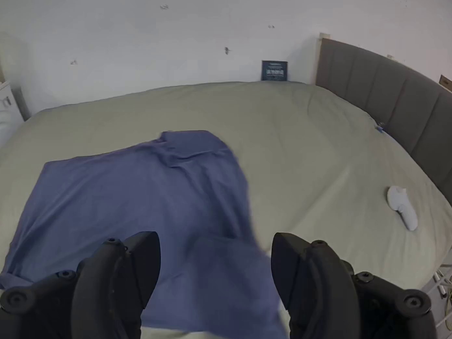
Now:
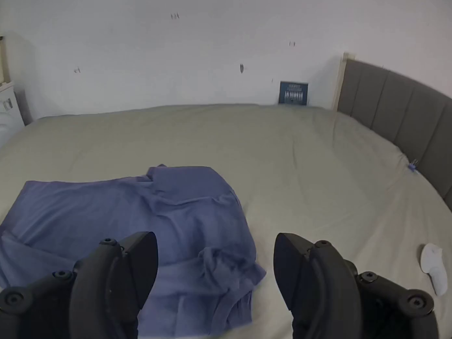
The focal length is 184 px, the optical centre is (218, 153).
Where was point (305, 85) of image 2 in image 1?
[285, 63]
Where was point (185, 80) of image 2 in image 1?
[176, 64]
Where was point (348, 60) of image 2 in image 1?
[323, 39]
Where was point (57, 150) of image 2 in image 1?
[67, 135]
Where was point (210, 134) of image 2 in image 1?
[204, 108]
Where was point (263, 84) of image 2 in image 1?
[247, 63]
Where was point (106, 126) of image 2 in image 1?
[108, 110]
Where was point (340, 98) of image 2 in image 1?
[318, 73]
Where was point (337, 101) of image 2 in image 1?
[315, 76]
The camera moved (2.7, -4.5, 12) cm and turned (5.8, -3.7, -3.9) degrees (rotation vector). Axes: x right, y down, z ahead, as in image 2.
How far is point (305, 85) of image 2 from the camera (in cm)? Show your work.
Same point in image 1: (285, 63)
Lens distortion: too large to triangulate
Depth ~ 94.1 cm
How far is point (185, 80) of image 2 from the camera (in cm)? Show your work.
Same point in image 1: (176, 64)
Lens distortion: too large to triangulate
Depth ~ 91.7 cm
